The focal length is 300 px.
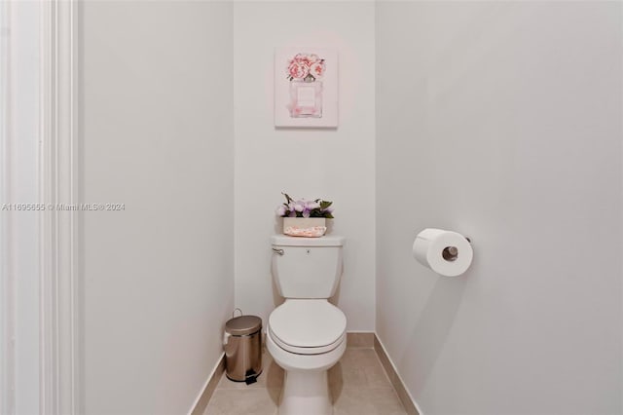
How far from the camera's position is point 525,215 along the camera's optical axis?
2.06ft

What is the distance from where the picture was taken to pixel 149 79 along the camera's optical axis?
2.89ft

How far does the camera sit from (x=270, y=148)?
183cm

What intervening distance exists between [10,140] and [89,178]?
0.15 m

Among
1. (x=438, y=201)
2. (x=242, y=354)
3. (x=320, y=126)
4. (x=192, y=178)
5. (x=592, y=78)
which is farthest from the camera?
(x=320, y=126)

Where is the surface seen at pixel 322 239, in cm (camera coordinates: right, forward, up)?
(6, 159, -17)

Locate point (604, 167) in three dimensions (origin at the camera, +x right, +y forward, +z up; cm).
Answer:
(46, 47, 6)

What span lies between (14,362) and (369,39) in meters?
2.08

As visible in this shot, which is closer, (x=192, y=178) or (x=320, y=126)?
(x=192, y=178)

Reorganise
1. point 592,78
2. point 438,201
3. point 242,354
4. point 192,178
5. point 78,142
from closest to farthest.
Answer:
point 592,78 → point 78,142 → point 438,201 → point 192,178 → point 242,354

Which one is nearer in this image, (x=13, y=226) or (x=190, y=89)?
(x=13, y=226)

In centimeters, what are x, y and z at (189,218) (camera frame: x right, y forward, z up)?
(-48, 116, -4)

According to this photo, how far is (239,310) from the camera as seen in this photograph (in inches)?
71.7

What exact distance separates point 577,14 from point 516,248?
0.45 metres

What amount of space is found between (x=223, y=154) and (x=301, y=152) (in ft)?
1.55

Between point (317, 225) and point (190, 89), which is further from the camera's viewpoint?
point (317, 225)

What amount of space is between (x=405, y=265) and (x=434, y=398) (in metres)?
0.50

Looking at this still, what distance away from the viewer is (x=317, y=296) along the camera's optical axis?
1.59 meters

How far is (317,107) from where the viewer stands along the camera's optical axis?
1812 mm

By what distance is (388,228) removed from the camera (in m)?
1.58

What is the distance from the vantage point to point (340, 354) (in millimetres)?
1155

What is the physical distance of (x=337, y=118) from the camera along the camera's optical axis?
1.82 m

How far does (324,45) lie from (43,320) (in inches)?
73.2
